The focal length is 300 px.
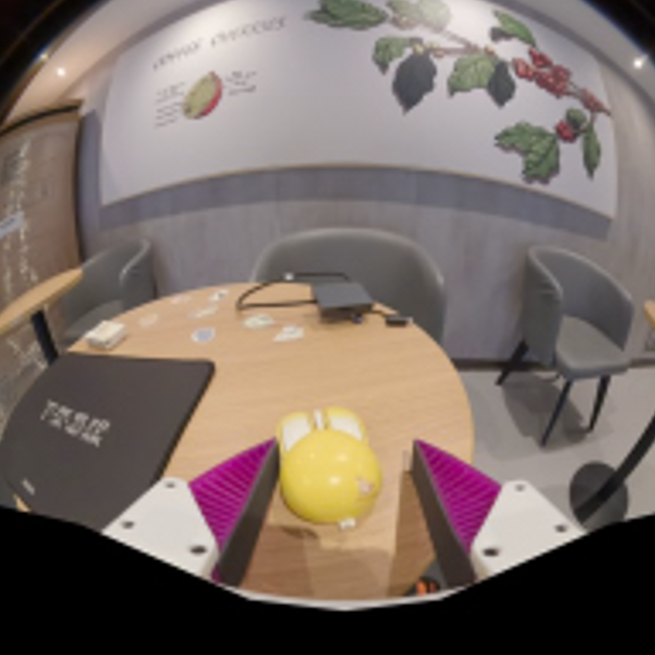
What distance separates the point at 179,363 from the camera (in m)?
0.30

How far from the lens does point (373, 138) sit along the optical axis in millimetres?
1049

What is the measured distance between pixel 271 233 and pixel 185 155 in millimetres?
617

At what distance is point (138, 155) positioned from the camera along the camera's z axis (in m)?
1.13

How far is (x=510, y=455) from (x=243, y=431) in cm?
126.4

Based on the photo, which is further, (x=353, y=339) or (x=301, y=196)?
(x=301, y=196)

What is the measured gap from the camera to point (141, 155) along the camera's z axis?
113.1cm

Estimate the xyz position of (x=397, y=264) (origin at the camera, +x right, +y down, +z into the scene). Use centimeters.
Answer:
(25.4, -23.4, 106.0)

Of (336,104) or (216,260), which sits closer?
(336,104)

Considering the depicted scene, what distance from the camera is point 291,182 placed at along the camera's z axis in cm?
121.5

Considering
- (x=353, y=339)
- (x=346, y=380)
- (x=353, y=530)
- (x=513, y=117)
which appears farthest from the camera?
(x=513, y=117)

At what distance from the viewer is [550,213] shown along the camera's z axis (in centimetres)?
108.3

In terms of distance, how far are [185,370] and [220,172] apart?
48.60 inches

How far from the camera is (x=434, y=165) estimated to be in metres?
1.07

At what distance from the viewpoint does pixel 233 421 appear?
0.767 ft

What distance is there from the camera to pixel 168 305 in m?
0.46

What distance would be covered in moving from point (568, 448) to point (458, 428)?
1372 millimetres

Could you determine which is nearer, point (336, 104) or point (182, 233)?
point (336, 104)

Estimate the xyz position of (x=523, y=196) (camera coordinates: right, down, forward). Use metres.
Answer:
(0.907, -0.634, 1.076)

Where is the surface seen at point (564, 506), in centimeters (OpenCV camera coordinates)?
(95.4, 72.2, 73.1)

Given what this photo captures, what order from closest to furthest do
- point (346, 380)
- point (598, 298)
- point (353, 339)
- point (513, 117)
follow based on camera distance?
1. point (346, 380)
2. point (353, 339)
3. point (513, 117)
4. point (598, 298)

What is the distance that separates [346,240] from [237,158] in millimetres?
655

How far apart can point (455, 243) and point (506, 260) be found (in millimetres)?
294
